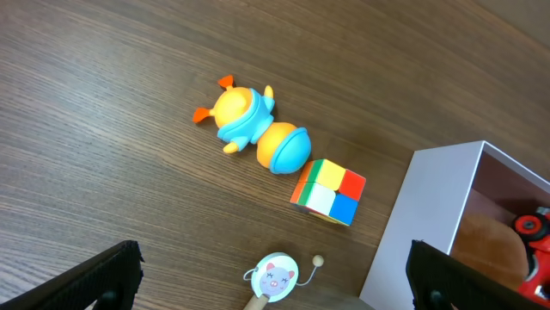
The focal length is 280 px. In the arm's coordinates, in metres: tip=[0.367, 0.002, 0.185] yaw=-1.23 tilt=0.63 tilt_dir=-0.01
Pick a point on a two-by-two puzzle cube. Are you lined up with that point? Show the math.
Two-by-two puzzle cube: pixel (329, 188)
Spot straight below the gripper: (226, 212)
Error right in the picture: about 0.092 m
Error up in the picture: about 0.026 m
Picture right, in the arm's axes = (cos(yaw), sin(yaw)) = (cos(-1.23), sin(-1.23)) = (0.334, -0.942)
Picture up, in the arm's axes = (-sin(yaw), cos(yaw)) = (0.942, 0.334)
Move = error right * picture right + error up * picture up = 0.092 * (0.334, -0.942) + 0.026 * (0.942, 0.334) = (0.055, -0.078) m
Goal = tip + move = (0.367, 0.002) + (0.055, -0.078) = (0.422, -0.076) m
Distance to move = sqrt(0.055^2 + (-0.078)^2) = 0.095 m
Lined up (within 0.02 m)? 0.095 >= 0.02, so no
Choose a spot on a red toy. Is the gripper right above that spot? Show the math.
Red toy: pixel (531, 224)
Spot straight below the gripper: (226, 212)
Error right in the picture: about 0.354 m
Error up in the picture: about -0.013 m
Picture right, in the arm's axes = (cos(yaw), sin(yaw)) = (cos(-1.23), sin(-1.23)) = (0.334, -0.942)
Picture up, in the arm's axes = (-sin(yaw), cos(yaw)) = (0.942, 0.334)
Move = error right * picture right + error up * picture up = 0.354 * (0.334, -0.942) + (-0.013) * (0.942, 0.334) = (0.106, -0.338) m
Goal = tip + move = (0.367, 0.002) + (0.106, -0.338) = (0.473, -0.336) m
Distance to move = sqrt(0.106^2 + (-0.338)^2) = 0.354 m
Lined up (within 0.02 m)? 0.354 >= 0.02, so no
